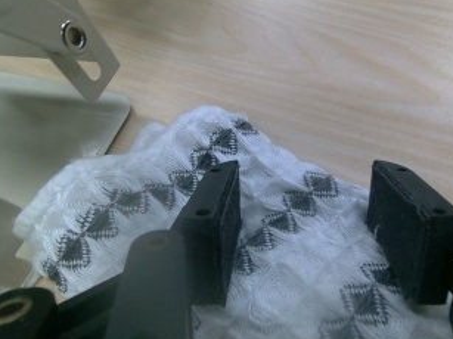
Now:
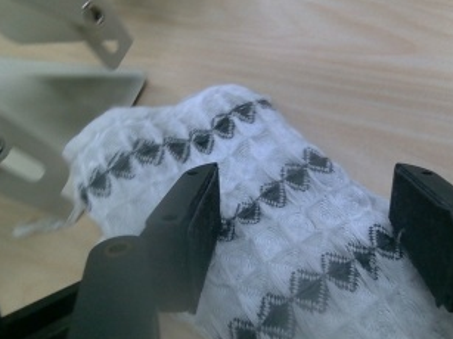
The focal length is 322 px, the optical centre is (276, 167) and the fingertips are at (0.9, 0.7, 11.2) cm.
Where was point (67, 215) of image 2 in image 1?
[21, 285]
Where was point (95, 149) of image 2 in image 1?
[58, 213]
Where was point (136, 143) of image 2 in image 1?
[114, 193]
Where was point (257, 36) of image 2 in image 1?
[263, 66]
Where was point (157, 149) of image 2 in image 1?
[139, 196]
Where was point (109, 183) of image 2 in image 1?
[87, 248]
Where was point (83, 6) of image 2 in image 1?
[62, 26]
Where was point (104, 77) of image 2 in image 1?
[81, 100]
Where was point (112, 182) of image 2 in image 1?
[91, 245]
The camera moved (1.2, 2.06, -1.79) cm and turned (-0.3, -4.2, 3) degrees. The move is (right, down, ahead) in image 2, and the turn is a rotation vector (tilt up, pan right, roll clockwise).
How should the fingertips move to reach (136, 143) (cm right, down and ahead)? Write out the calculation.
In image 1: (114, 193)
Lens distortion: small
Corrected for the turn = (114, 193) rotated by (0.3, 4.2, -3) degrees = (144, 198)
Disparity in y = 198 - 143 = 55 px
Pixels from centre = 198 - 167 = 31 px
Depth = (focal length · move down - pixels from centre · move ahead) / disparity = (322 · 2.06 - 31 · (-1.79)) / 55 = (663.32 - (-55.49)) / 55 = 718.81 / 55 = 13.1 cm
Right of the camera = (x - centre x) · depth / focal length = (136 - 276) · 13.1 / 322 = -5.7 cm
Down from the camera = (y - centre y) · depth / focal length = (143 - 167) · 13.1 / 322 = -1.0 cm
From the fingertips = (right, down, depth) - fingertips = (-5.7, -1.0, 13.1) - (0.9, 0.7, 11.2) = (-6.6, -1.7, 1.9) cm
If I closed now, would that point be between the fingertips? no
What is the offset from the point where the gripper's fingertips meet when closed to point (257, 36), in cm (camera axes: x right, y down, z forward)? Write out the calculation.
In image 1: (263, 66)
Lens distortion: small
Corrected for the turn = (263, 66) rotated by (0.3, 4.2, -3) degrees = (281, 64)
Disparity in y = 64 - 36 = 28 px
Pixels from centre = 64 - 167 = -103 px
Depth = (focal length · move down - pixels from centre · move ahead) / disparity = (322 · 2.06 - (-103) · (-1.79)) / 28 = (663.32 - 184.37) / 28 = 478.95 / 28 = 17.1 cm
Right of the camera = (x - centre x) · depth / focal length = (257 - 276) · 17.1 / 322 = -1.0 cm
Down from the camera = (y - centre y) · depth / focal length = (36 - 167) · 17.1 / 322 = -7.0 cm
From the fingertips = (right, down, depth) - fingertips = (-1.0, -7.0, 17.1) - (0.9, 0.7, 11.2) = (-1.9, -7.7, 5.9) cm
If I closed now, would that point be between the fingertips? no
